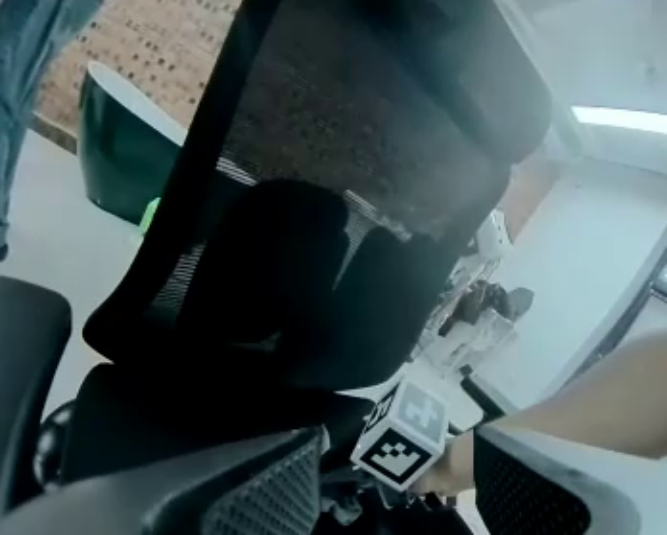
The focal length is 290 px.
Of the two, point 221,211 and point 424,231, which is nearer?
point 221,211

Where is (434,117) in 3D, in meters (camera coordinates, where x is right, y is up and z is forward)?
(0.134, 0.217, 0.375)

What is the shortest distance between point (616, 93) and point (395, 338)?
2858 millimetres

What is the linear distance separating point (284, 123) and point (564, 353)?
2.676 meters

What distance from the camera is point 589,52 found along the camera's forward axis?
1428 mm

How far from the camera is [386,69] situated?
12.86 inches

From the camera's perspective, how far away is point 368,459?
23.7 cm

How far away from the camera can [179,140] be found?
186.7 cm

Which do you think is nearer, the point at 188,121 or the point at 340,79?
the point at 340,79

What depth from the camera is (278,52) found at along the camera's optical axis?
0.280m

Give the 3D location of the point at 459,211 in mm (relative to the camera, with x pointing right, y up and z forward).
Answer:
(207, 98, 455)

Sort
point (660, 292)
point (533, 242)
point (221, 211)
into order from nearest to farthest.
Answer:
point (221, 211), point (660, 292), point (533, 242)

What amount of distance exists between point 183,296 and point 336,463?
267mm

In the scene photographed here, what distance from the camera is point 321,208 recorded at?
1.167 feet

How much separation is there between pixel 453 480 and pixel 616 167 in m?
3.424

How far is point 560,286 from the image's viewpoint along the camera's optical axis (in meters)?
2.127

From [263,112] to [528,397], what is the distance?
276.0 centimetres

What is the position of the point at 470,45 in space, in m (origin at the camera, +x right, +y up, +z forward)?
(0.169, 0.311, 0.318)

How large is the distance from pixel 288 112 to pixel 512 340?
110.15 inches

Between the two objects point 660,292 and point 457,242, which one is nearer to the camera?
point 457,242

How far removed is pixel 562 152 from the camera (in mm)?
2397

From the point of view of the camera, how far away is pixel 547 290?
2237mm

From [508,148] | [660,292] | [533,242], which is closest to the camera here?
[508,148]
